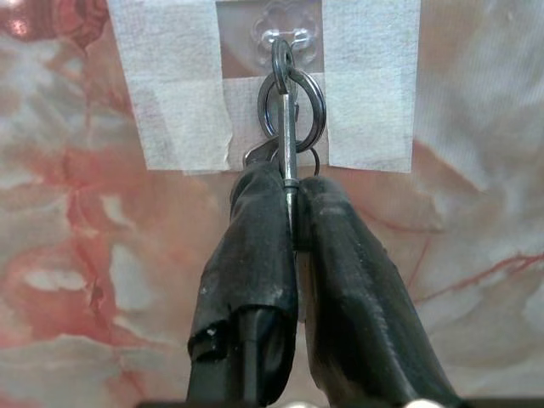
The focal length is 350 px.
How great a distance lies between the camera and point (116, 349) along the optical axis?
0.16m

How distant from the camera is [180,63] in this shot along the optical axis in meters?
0.12

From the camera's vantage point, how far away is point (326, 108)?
0.389 feet

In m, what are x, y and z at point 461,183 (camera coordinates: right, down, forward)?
(0.076, -0.007, 0.136)

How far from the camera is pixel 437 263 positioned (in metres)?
0.15

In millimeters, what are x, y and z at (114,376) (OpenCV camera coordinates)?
(-77, 87, 170)

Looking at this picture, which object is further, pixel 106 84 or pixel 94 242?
pixel 94 242

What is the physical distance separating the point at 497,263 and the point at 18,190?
0.655ft

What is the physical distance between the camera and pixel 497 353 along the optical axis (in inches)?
6.75

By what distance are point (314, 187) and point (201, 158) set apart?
0.165ft

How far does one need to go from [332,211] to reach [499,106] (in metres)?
0.09

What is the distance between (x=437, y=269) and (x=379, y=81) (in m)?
0.09

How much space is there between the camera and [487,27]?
0.11 m

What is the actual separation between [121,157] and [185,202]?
1.13 inches

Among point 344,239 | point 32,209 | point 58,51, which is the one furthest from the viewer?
point 32,209

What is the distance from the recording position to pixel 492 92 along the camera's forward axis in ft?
0.40

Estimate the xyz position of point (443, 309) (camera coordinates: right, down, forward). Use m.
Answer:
(0.080, 0.051, 0.159)

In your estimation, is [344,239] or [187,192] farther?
[187,192]

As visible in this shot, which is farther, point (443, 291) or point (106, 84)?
point (443, 291)

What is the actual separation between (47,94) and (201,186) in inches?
2.41

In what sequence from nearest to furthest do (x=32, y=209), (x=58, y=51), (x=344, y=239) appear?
1. (x=344, y=239)
2. (x=58, y=51)
3. (x=32, y=209)

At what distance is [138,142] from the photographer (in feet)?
0.41

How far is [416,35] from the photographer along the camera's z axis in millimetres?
114
